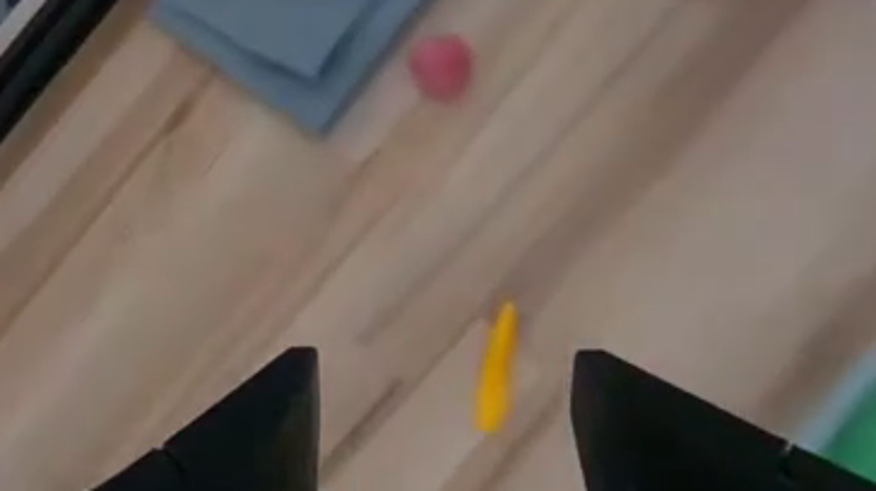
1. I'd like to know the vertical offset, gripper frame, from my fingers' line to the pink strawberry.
Up: 1.2 cm
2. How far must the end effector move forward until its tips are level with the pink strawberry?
29.3 cm
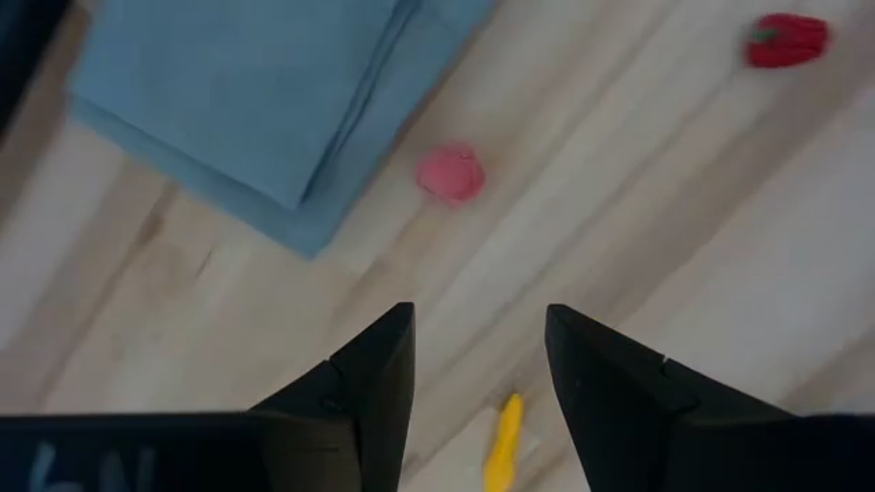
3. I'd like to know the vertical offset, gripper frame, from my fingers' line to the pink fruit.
Up: 2.2 cm
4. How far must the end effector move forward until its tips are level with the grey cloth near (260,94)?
8.3 cm
